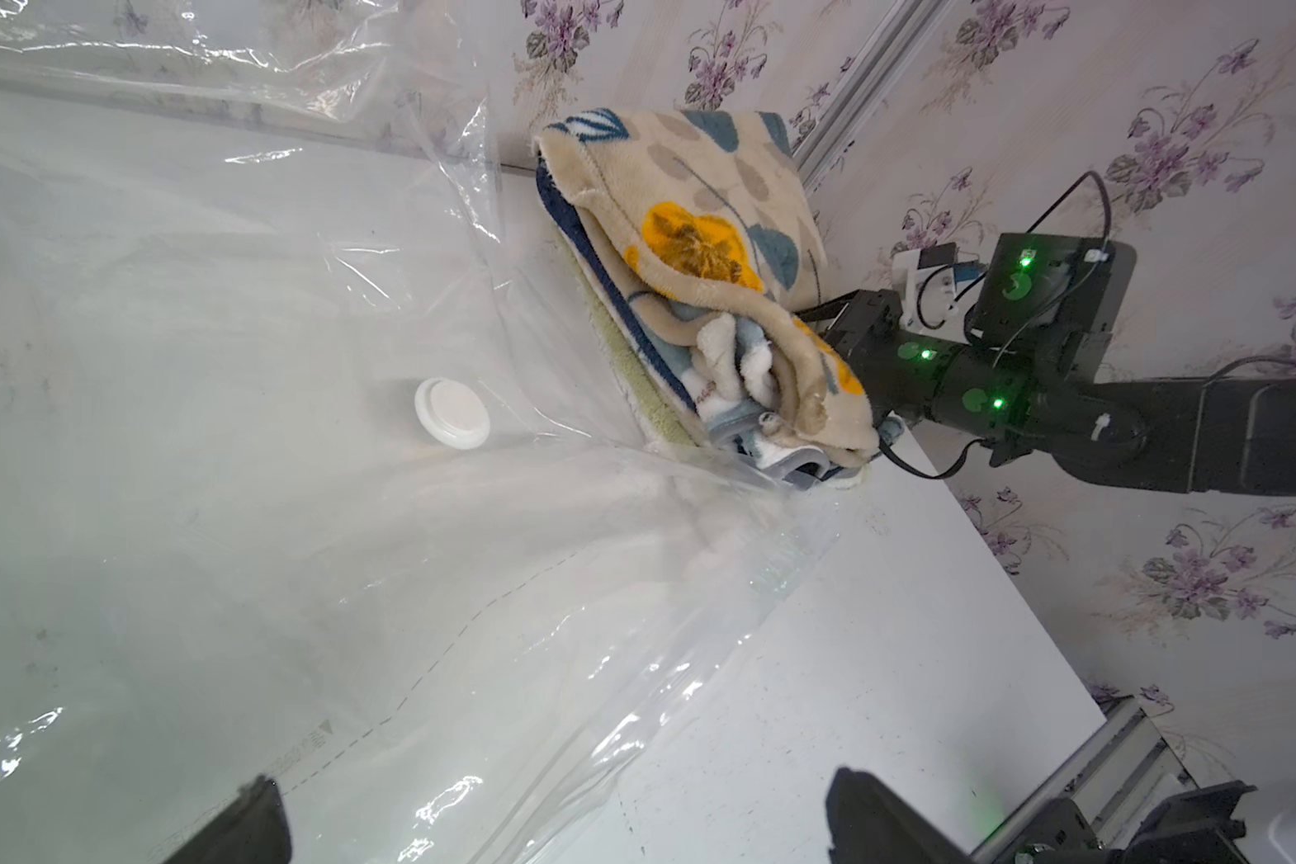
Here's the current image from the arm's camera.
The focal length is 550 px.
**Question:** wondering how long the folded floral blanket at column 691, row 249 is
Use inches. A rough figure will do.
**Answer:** 14

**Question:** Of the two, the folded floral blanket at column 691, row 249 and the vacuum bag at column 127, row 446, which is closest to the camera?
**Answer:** vacuum bag

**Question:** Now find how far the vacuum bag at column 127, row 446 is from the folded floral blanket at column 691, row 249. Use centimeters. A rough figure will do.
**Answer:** 43

